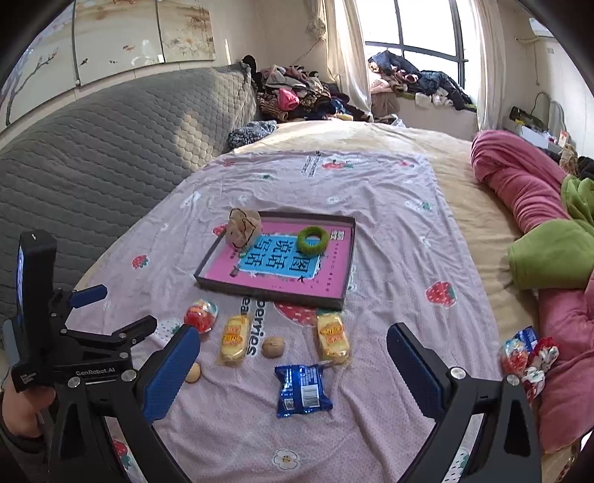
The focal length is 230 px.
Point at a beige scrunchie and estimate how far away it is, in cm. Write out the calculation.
Position in the image: (243, 226)
Opposite edges: (241, 252), (246, 209)
Apparent size = √((246 - 241)² + (252 - 209)²) = 43 px
True size ≈ 10.3 cm
Distance from the camera = focal length · true size / apparent size = 230 · 10.3 / 43 = 55.1 cm
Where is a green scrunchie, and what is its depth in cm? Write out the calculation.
Position in the image: (314, 240)
Opposite edges: (297, 238), (327, 243)
Apparent size = √((327 - 297)² + (243 - 238)²) = 30 px
True size ≈ 6.7 cm
Distance from the camera = focal length · true size / apparent size = 230 · 6.7 / 30 = 51.4 cm
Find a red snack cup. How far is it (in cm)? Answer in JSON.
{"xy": [201, 315], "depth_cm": 34.5}
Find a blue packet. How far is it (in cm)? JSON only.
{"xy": [303, 385], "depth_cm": 26.5}
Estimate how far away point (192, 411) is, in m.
0.257
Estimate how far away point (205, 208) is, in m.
0.675
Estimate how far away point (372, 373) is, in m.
0.282
